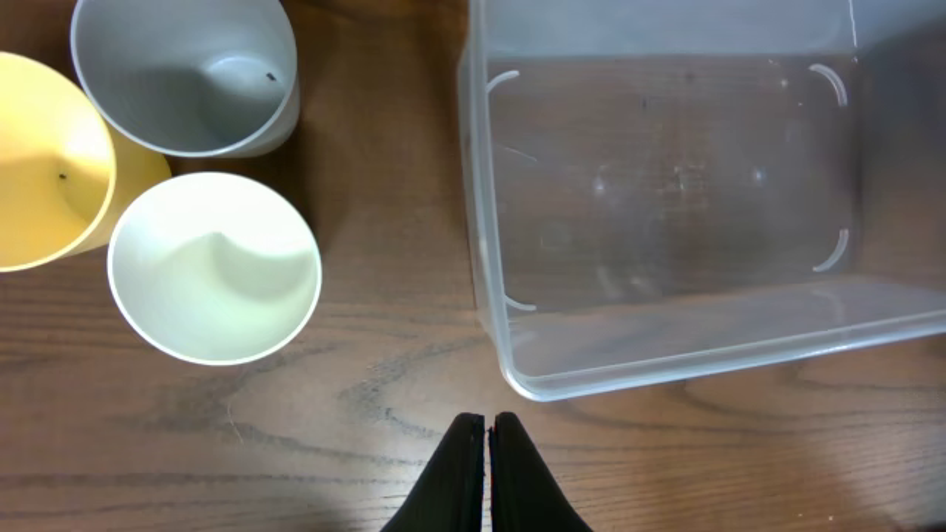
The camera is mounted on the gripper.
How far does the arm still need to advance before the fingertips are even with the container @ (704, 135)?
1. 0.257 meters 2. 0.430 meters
1.
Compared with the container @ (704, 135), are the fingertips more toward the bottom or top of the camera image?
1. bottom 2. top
1.
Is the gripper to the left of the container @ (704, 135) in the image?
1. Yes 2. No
1.
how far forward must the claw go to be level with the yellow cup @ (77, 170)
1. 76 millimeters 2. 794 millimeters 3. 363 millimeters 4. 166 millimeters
4.
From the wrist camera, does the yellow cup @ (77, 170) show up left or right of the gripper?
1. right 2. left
2.
